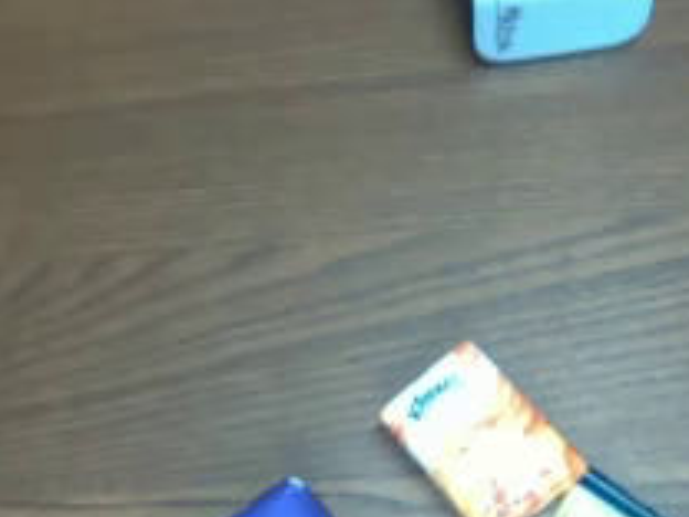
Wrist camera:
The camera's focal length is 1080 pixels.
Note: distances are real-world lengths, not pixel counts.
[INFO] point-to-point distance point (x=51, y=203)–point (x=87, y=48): 9.7 cm
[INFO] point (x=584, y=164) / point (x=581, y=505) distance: 17.1 cm
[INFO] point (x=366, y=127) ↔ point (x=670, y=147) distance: 15.2 cm
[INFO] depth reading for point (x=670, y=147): 54.1 cm
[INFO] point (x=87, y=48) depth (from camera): 59.1 cm
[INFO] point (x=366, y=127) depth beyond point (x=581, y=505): 9.6 cm
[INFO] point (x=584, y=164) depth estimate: 54.0 cm
